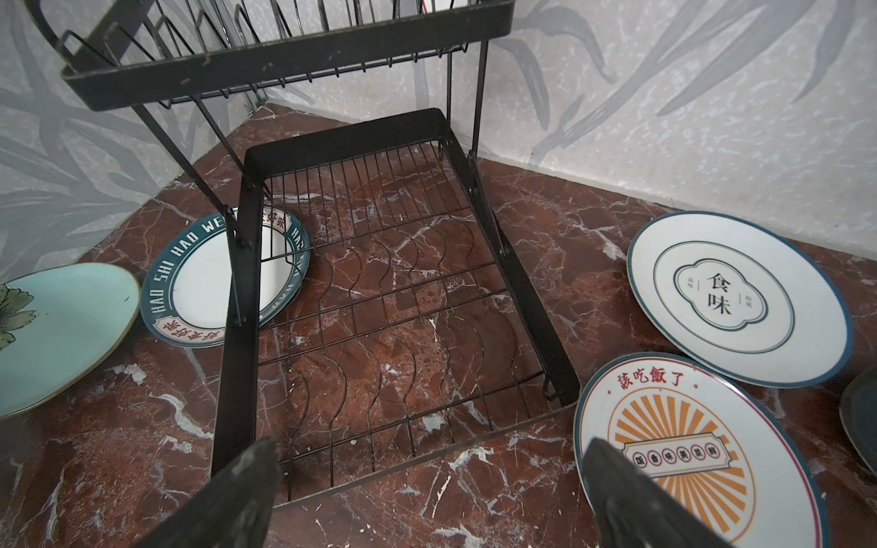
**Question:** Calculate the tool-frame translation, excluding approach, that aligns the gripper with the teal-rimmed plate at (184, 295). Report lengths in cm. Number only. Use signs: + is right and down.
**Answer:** (-31.0, 10.6)

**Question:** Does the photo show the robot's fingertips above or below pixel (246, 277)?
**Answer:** below

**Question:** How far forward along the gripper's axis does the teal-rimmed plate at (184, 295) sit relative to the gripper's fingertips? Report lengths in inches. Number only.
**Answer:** 10.7

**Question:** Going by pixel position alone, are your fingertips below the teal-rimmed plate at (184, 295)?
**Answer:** yes

